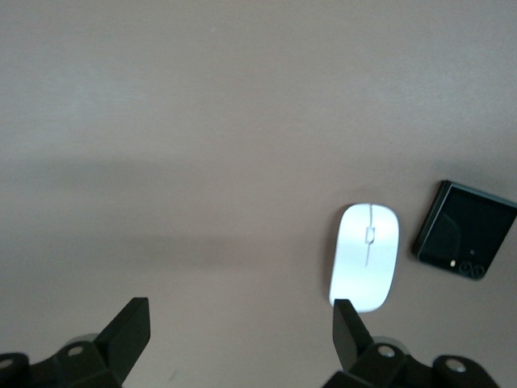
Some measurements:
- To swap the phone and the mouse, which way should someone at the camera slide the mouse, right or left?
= right
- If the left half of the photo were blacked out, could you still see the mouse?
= yes
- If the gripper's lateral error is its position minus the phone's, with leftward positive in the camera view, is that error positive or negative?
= positive
